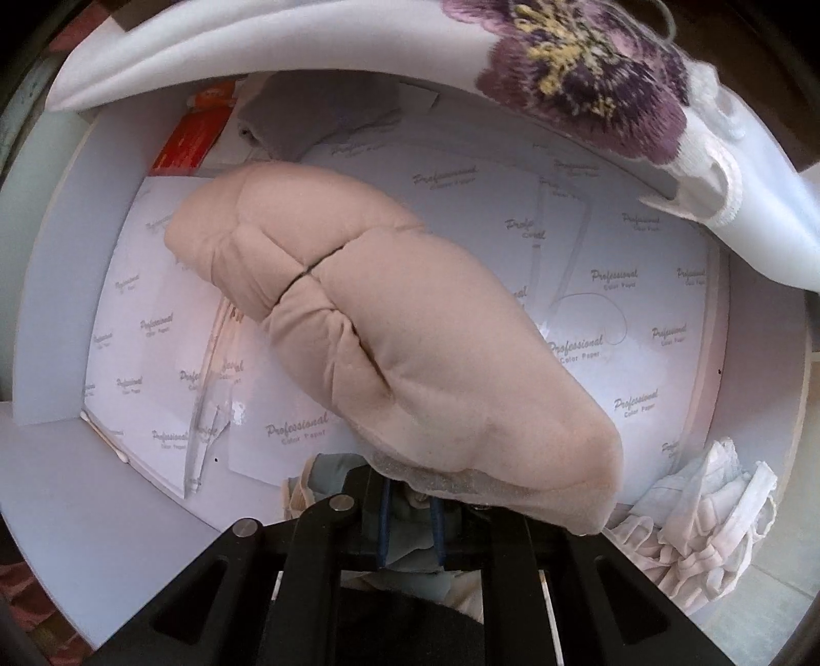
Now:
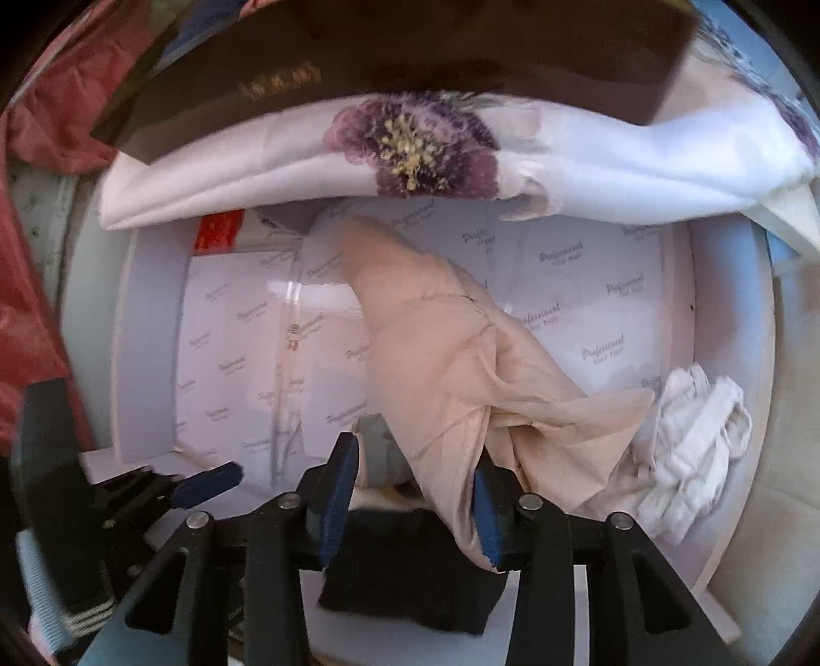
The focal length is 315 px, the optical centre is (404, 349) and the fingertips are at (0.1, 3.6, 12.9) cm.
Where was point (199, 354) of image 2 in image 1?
[123, 301]
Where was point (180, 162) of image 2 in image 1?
out of view
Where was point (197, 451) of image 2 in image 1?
[103, 425]
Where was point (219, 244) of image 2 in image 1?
[181, 164]
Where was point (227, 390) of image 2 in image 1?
[145, 357]
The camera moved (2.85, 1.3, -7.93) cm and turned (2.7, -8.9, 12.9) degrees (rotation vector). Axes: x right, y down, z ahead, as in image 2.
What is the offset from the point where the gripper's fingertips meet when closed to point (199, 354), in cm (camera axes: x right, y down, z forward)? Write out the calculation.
Same point in image 1: (123, 301)
Lens distortion: too large to triangulate
Depth: about 24.9 cm
Right of the camera: about -19.1 cm
Down from the camera: about 0.4 cm
Offset = (right, down, depth) - fingertips = (-19.1, 0.4, 24.9) - (0.1, 3.6, 12.9) = (-19.2, -3.2, 12.0) cm
Would the fingertips close on that exact spot? no
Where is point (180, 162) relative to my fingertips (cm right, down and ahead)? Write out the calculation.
Same point in image 1: out of view, so can't triangulate
Depth: about 11.2 cm
Right of the camera: about -11.9 cm
Down from the camera: about -9.9 cm
Offset = (right, down, depth) - fingertips = (-11.9, -9.9, 11.2) - (0.1, 3.6, 12.9) = (-12.0, -13.5, -1.7) cm
Would the fingertips close on that exact spot? no
